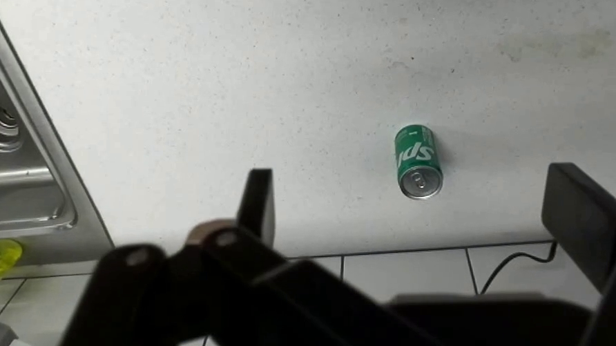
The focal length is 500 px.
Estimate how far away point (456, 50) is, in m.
0.649
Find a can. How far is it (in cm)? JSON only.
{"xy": [418, 169], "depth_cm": 63.5}
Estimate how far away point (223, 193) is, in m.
0.811
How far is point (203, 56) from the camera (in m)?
0.686
